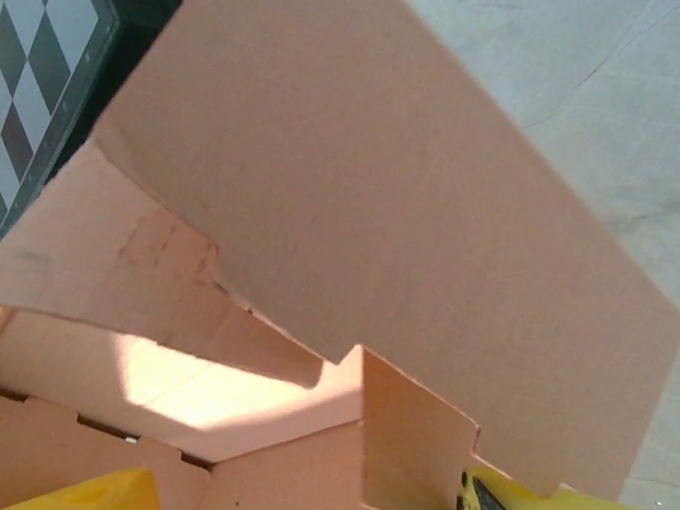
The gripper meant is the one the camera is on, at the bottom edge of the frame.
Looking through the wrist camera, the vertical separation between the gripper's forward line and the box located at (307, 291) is five centimetres up.
